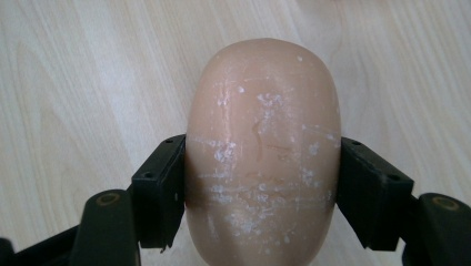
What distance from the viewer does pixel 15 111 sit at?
14.2cm

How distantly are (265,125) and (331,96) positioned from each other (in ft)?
0.085

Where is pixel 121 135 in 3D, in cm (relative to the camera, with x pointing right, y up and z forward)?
(-6.7, -0.1, 14.3)

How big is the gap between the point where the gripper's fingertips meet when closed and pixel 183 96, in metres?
0.060

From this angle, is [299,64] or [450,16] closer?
[299,64]

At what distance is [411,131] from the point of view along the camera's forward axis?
0.482 ft

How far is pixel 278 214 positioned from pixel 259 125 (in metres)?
0.027

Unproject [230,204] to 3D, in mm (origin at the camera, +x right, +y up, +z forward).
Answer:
(-1, -21, 73)

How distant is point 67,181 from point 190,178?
0.105 m

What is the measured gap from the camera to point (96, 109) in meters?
0.144

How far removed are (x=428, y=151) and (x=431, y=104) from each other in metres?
0.029

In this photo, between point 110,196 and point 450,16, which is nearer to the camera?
point 110,196

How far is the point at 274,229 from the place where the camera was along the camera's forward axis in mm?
72

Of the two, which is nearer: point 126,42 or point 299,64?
point 299,64

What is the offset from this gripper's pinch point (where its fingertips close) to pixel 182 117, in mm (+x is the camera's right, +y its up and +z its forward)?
(-40, 18, 33)

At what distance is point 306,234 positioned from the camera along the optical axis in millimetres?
75

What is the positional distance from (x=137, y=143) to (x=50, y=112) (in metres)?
0.055

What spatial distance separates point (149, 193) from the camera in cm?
6.5

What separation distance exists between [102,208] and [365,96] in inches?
5.86

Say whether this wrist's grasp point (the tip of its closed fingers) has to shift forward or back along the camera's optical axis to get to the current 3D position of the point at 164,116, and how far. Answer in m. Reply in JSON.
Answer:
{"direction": "forward", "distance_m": 0.033}

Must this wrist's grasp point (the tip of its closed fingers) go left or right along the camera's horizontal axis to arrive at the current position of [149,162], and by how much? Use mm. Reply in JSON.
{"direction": "left", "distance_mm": 35}

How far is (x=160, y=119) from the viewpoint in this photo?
145mm

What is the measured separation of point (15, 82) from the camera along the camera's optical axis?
14.3 cm

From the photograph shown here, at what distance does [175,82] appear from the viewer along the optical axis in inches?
5.75

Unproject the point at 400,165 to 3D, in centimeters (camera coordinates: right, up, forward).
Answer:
(10.1, -2.0, 14.6)
